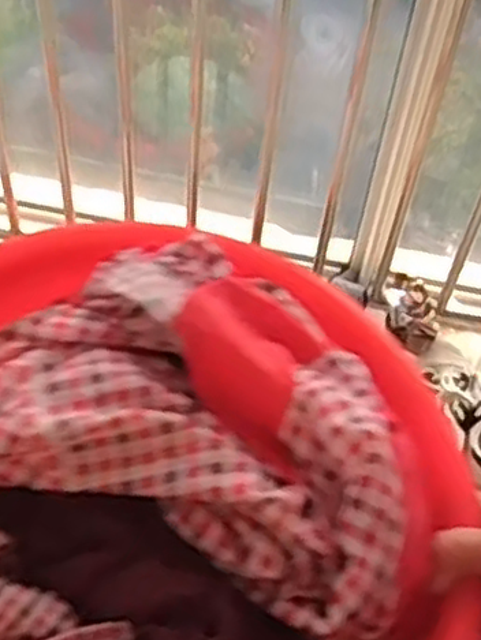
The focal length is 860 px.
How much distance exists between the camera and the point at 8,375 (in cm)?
42.9

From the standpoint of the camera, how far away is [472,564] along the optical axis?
0.438 m

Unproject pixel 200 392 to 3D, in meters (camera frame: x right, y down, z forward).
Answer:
(-0.021, 0.036, 0.446)

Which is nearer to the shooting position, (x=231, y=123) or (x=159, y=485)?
(x=159, y=485)

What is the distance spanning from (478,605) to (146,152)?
1.366 metres

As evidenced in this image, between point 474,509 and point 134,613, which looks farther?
point 474,509

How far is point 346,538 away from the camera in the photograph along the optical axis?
0.402 metres

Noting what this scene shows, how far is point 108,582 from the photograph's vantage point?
1.387ft

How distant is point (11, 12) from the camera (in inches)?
61.16

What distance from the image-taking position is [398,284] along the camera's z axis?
1593 millimetres

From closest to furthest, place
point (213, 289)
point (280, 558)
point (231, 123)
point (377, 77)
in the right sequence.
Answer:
point (280, 558)
point (213, 289)
point (377, 77)
point (231, 123)

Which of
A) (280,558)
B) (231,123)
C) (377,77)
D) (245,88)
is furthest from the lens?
(245,88)

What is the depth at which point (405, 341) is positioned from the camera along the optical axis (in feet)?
4.997

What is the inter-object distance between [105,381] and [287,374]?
89 mm

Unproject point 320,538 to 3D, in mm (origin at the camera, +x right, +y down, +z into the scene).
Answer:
(36, 97, 406)

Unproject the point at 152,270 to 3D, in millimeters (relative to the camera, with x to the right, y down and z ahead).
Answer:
(-49, -28, 474)

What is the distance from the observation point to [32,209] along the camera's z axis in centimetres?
165.5

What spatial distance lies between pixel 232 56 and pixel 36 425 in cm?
164.7

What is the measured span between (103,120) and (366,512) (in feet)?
5.332

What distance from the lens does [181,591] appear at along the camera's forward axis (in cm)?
41.4

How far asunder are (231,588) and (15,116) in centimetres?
145.0

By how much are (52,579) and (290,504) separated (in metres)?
0.119

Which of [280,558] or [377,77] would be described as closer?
[280,558]
